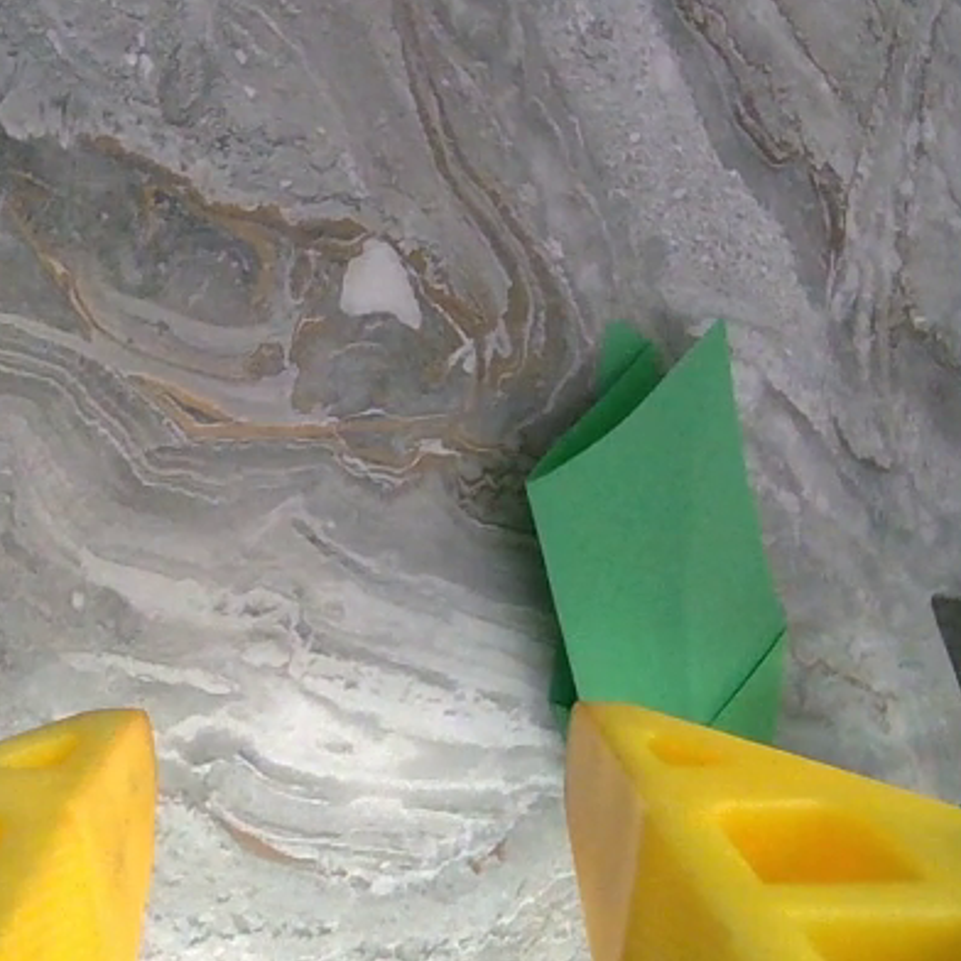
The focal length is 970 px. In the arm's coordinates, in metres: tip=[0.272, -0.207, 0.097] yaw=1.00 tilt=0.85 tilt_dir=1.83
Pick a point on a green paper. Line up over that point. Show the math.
Green paper: pixel (643, 508)
Where the gripper would land: (50, 666)
Offset right in the picture: about 0.147 m
Offset up in the picture: about 0.028 m
Picture right, in the arm's axes = (cos(yaw), sin(yaw)) = (cos(1.00), sin(1.00)) = (0.540, 0.841)
Picture up, in the arm's axes = (-sin(yaw), cos(yaw)) = (-0.841, 0.540)
Move = offset right * picture right + offset up * picture up = 0.147 * (0.540, 0.841) + 0.028 * (-0.841, 0.540) = (0.056, 0.139) m
Target = tip + move = (0.272, -0.207) + (0.056, 0.139) = (0.328, -0.068) m
Length of the move = sqrt(0.056^2 + 0.139^2) = 0.150 m
Already lined up (within 0.02 m)? 0.150 >= 0.02, so no
